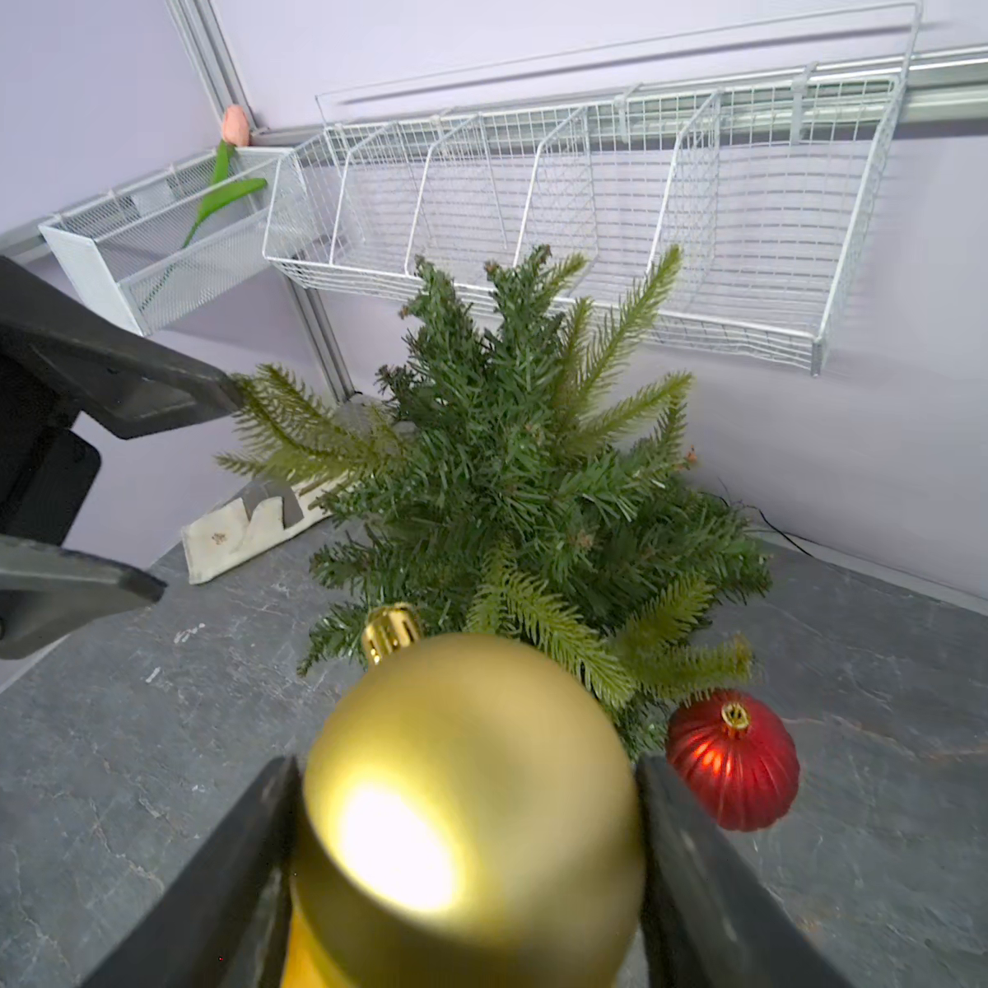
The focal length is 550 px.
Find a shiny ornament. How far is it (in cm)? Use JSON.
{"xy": [467, 841], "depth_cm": 6.9}
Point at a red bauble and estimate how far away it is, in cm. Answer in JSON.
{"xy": [730, 746], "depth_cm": 24.1}
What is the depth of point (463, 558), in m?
0.294
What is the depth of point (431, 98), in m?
0.550
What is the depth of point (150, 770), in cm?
55.4
